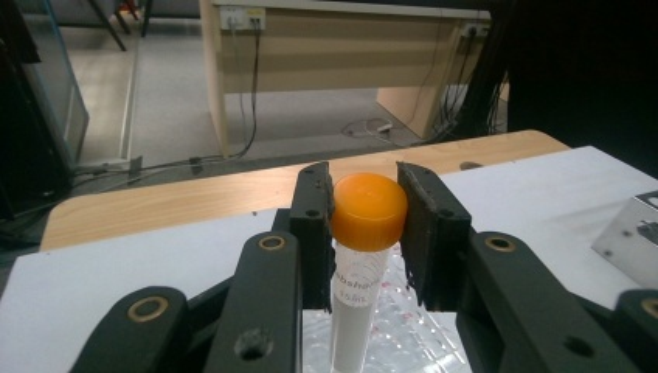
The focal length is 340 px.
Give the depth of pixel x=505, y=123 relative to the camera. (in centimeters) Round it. 161 cm
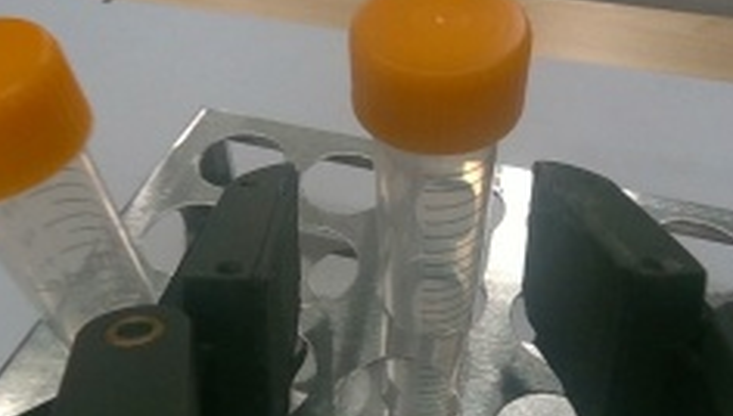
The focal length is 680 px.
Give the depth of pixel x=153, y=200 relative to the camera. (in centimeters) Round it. 13 cm
